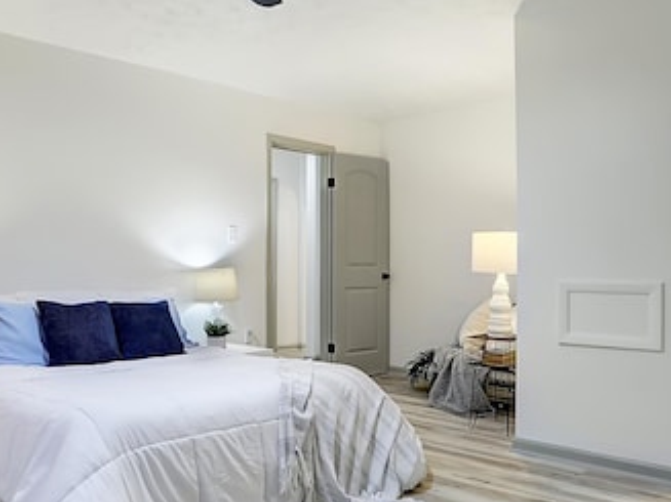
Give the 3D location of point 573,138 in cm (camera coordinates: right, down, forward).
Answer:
(127, -60, 383)

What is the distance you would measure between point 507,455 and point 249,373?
1681 millimetres

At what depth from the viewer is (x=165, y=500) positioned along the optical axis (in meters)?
2.38

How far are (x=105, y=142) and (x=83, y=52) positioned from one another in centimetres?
61

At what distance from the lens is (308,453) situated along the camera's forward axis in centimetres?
295

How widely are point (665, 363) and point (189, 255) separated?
328 centimetres

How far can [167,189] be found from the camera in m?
5.08

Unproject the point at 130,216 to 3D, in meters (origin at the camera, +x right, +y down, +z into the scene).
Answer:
(-1.48, -0.25, 4.85)

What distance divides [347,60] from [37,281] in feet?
8.55

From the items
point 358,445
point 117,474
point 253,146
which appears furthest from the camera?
point 253,146

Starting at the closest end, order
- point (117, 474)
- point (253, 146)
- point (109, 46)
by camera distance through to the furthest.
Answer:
point (117, 474), point (109, 46), point (253, 146)

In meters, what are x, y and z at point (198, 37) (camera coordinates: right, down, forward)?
(-0.88, -1.36, 4.36)

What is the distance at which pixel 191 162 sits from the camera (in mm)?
5251

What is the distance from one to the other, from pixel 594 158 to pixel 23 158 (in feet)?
11.1

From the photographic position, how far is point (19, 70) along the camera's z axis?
4.25 metres

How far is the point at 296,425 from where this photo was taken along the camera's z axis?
2.91 m

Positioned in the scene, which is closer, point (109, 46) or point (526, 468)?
point (526, 468)

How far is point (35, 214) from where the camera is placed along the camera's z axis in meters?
4.32

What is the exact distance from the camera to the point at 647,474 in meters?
3.54

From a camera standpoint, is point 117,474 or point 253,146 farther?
point 253,146

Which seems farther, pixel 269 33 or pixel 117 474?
pixel 269 33

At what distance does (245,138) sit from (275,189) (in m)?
2.23

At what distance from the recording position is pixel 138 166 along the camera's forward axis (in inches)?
193
